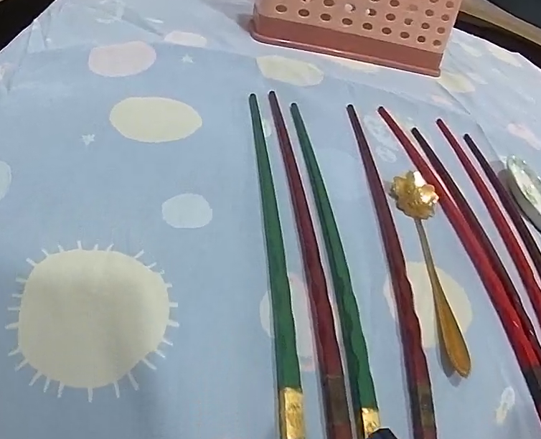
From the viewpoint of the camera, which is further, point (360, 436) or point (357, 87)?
point (357, 87)

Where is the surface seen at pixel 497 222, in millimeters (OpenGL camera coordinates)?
(140, 4, -247)

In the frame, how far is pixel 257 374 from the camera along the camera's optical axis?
0.153 metres

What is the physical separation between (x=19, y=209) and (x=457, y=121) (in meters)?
0.312

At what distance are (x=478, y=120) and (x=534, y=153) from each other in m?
0.056

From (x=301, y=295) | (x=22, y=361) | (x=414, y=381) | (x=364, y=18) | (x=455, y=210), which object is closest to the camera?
(x=22, y=361)

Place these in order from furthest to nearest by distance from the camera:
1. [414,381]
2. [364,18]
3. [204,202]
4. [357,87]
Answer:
[364,18] → [357,87] → [204,202] → [414,381]

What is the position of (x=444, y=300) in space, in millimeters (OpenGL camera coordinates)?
(83, -34, -195)

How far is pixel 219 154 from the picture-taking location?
23.9 centimetres

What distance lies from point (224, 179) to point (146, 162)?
4.2 centimetres

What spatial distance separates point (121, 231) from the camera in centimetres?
18.9

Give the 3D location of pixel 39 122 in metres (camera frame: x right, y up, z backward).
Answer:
(-0.137, 0.065, -0.241)

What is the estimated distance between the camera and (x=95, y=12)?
38.5 centimetres

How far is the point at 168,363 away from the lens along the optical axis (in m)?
0.149

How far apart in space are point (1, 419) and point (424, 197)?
226 millimetres

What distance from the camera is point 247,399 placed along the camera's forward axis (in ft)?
0.475

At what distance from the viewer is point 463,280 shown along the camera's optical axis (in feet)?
0.683

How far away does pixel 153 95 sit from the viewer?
274 mm

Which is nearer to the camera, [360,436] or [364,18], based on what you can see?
[360,436]

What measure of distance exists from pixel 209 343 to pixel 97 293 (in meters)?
0.050

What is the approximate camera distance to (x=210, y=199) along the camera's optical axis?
21.3cm

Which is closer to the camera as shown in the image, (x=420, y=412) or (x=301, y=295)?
(x=420, y=412)

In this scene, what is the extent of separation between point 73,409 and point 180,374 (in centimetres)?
4.0
